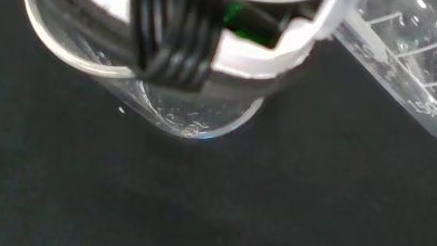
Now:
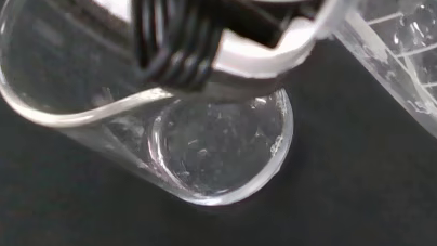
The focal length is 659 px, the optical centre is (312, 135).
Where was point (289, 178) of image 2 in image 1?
[264, 125]
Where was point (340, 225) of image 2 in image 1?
[311, 161]
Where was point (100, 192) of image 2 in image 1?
[77, 131]
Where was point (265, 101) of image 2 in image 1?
hidden
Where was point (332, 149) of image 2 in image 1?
[301, 94]
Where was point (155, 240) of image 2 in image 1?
[139, 175]
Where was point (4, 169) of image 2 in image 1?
out of view
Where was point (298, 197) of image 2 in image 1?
[272, 137]
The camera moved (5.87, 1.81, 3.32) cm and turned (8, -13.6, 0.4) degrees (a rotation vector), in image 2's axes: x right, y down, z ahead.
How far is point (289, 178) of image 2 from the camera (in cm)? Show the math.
Match in image 1: (264, 125)
Lens distortion: small
With the camera's turn undone = (264, 125) rotated by (-8, 13.6, -0.4) degrees = (422, 218)
Disparity in x = 422 - 289 = 133 px
Pixels from centre = 422 - 312 = 110 px
Depth = (focal length * move right - pixels from centre * move ahead) / disparity = (659 * 5.87 - 110 * 3.32) / 133 = (3868.33 - 365.2) / 133 = 3503.13 / 133 = 26.3 cm
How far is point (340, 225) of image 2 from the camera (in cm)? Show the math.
Match in image 1: (311, 161)
Lens distortion: small
With the camera's turn undone = (311, 161) rotated by (-8, 13.6, -0.4) degrees = (472, 256)
Disparity in x = 472 - 340 = 132 px
Pixels from centre = 472 - 312 = 160 px
Depth = (focal length * move right - pixels from centre * move ahead) / disparity = (659 * 5.87 - 160 * 3.32) / 132 = (3868.33 - 531.2) / 132 = 3337.13 / 132 = 25.3 cm
